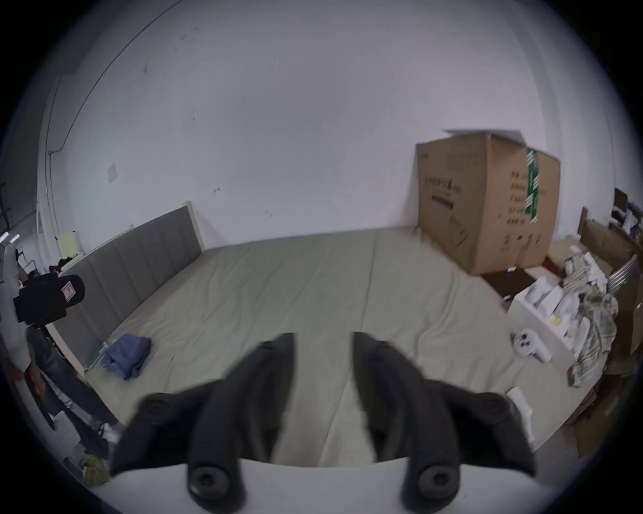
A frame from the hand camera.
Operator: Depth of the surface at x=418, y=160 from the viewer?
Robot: about 92 cm
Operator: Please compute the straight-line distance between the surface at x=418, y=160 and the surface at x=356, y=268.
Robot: about 76 cm
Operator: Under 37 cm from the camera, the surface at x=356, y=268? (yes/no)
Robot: no
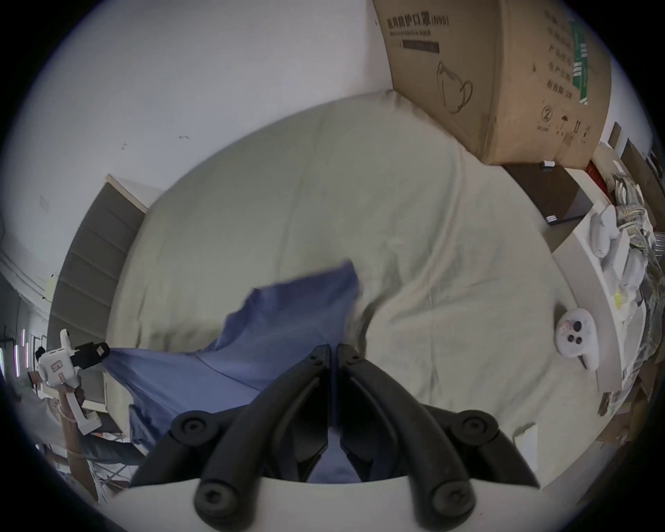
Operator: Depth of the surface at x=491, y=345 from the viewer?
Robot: about 17 cm
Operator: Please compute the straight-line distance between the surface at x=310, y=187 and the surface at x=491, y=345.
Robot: about 39 cm
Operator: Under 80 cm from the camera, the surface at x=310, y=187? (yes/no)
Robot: yes
